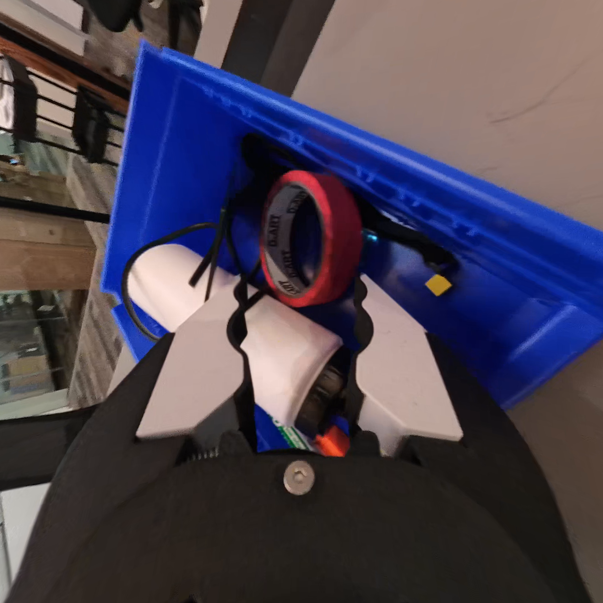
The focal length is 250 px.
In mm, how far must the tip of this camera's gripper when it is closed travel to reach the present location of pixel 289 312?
39

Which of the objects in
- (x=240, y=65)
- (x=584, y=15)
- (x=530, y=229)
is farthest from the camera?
(x=240, y=65)

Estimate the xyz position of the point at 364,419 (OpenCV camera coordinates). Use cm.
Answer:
(1.8, 3.3, 7.1)

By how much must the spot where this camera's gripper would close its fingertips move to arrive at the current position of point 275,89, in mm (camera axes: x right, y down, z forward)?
(-24, -181, 82)

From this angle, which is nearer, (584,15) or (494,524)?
(494,524)

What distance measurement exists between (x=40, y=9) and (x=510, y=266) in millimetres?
3951

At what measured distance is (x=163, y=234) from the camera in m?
0.257

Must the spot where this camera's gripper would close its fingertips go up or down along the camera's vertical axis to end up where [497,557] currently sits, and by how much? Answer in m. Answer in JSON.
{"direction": "down", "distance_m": 0.056}

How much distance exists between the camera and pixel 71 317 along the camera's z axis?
324.8cm

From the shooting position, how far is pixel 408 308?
0.569 feet

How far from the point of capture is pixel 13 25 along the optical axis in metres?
1.397

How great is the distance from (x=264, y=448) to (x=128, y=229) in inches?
8.99

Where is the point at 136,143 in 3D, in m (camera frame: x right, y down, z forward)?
(-0.132, -0.127, 0.202)

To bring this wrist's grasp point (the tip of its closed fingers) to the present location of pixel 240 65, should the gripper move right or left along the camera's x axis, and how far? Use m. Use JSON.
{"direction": "left", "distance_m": 0.062}

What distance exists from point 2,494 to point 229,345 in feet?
17.179

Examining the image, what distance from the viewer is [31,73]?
1.289 m

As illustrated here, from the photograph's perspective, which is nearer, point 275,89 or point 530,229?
point 530,229

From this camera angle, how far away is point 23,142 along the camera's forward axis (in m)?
4.192

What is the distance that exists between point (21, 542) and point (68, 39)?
17.398 ft

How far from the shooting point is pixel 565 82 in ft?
0.410

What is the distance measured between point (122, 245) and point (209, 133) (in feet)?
0.431

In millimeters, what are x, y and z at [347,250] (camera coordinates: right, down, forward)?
(28, -31, 155)

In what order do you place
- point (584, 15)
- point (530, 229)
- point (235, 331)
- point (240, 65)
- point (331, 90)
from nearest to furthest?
point (530, 229), point (235, 331), point (584, 15), point (331, 90), point (240, 65)

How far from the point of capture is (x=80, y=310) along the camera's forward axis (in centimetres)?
308.6

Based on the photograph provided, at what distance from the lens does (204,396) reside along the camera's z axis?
6.9 cm

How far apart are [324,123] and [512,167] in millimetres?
117

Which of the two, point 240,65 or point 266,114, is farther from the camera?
point 240,65
